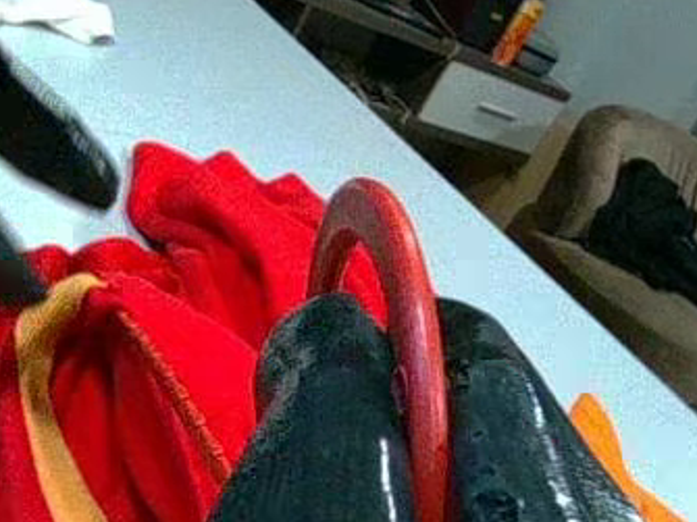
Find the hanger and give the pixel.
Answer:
(375, 250)

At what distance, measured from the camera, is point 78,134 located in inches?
11.30

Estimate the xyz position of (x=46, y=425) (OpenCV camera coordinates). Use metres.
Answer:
(-0.092, 0.050, 0.253)

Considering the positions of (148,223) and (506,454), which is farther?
(148,223)

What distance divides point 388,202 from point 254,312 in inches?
13.26

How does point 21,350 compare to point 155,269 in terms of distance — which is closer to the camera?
point 21,350

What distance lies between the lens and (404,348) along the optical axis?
2.89 inches

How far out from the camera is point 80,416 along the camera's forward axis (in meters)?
0.265

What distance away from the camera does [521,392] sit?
0.070 metres

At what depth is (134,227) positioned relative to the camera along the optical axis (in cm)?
53.4

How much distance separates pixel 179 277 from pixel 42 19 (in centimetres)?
39.3

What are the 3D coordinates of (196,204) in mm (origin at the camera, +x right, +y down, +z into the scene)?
(-86, -32, 475)

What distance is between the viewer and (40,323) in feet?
0.851

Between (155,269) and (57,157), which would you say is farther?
(155,269)

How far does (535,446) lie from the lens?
0.065 metres

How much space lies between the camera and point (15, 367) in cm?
25.7

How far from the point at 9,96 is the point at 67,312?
0.077m

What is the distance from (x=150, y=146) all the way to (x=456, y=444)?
57.4 centimetres
